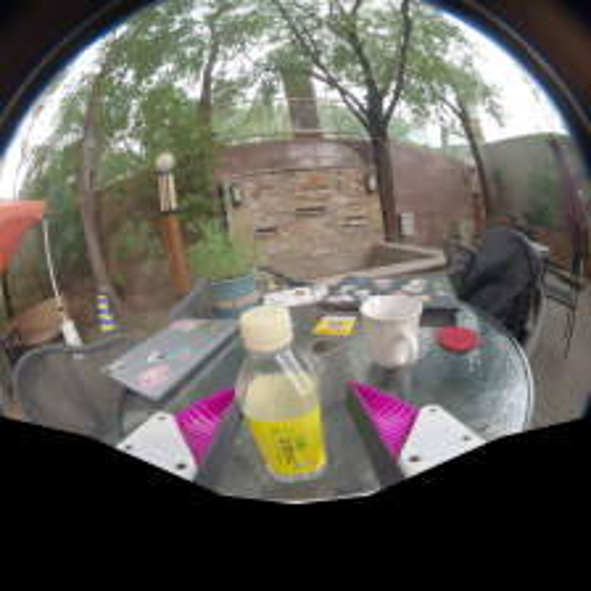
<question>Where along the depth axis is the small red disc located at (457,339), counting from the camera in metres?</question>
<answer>The distance from the camera to the small red disc located at (457,339) is 0.341 meters.</answer>
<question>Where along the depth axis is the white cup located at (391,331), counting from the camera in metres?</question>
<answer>The distance from the camera to the white cup located at (391,331) is 0.281 meters.</answer>
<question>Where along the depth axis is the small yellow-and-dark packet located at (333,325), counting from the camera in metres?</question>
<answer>The distance from the camera to the small yellow-and-dark packet located at (333,325) is 0.486 meters.</answer>
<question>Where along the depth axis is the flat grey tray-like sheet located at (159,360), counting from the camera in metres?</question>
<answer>The distance from the camera to the flat grey tray-like sheet located at (159,360) is 0.389 meters.</answer>
